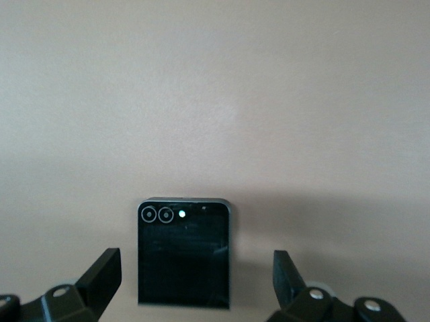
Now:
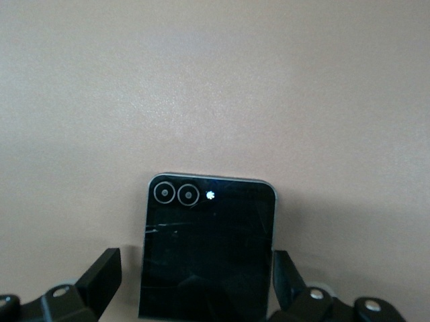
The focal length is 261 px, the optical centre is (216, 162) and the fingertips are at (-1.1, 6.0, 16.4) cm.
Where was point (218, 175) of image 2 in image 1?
[188, 197]
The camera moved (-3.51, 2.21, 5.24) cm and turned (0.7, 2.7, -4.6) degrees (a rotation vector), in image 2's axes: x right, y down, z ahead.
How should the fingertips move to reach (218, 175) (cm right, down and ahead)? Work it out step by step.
Same point in image 1: (188, 197)
Lens distortion: small
With the camera's turn undone = (188, 197) rotated by (-0.7, -2.7, 4.6) degrees = (173, 198)
Disparity in x = 173 - 218 = -45 px
Pixels from centre = 173 - 216 = -43 px
Depth = (focal length · move right - pixels from centre · move ahead) / disparity = (261 · (-3.51) - (-43) · 5.24) / (-45) = (-916.11 - (-225.32)) / (-45) = -690.79 / (-45) = 15.4 cm
Right of the camera = (x - centre x) · depth / focal length = (218 - 216) · 15.4 / 261 = 0.1 cm
Down from the camera = (y - centre y) · depth / focal length = (175 - 162) · 15.4 / 261 = 0.8 cm
From the fingertips = (right, down, depth) - fingertips = (0.1, 0.8, 15.4) - (-1.1, 6.0, 16.4) = (1.2, -5.2, -1.0) cm
Would the fingertips close on that exact spot? no
